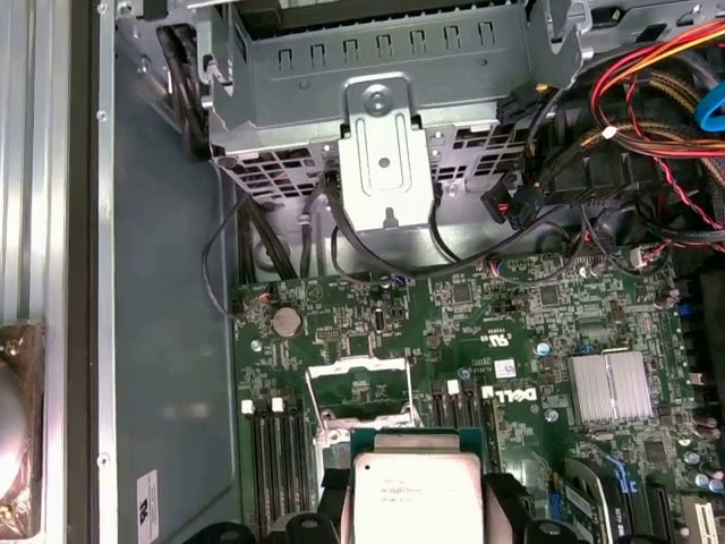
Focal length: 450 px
Camera distance of the surface at (198,288), in centimeters?
27.6 cm
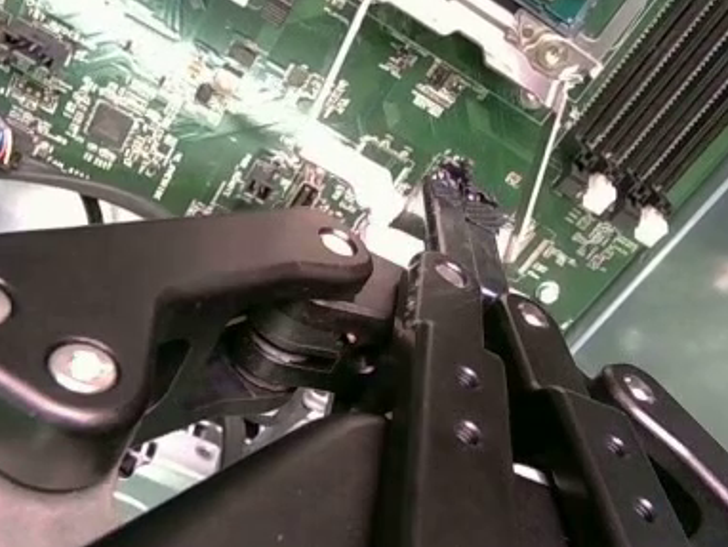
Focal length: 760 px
Camera distance of the surface at (696,448), in centimeters?
11.1 cm
